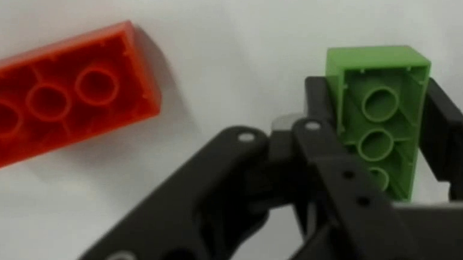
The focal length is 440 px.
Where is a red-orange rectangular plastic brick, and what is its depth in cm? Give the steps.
Location: (45, 99)
Edge pixels: (27, 52), (59, 148)
Size in the image = sqrt((59 - 27)**2 + (148 - 52)**2) = 101 px
True size ~ 3.4 cm
Depth = focal length * true size / size in the image = 440 * 3.4 / 101 = 14.8 cm
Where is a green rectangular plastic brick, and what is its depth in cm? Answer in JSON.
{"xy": [384, 125], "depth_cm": 15.9}
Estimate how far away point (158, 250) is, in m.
0.081
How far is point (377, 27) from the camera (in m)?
0.185
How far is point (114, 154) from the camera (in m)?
0.182
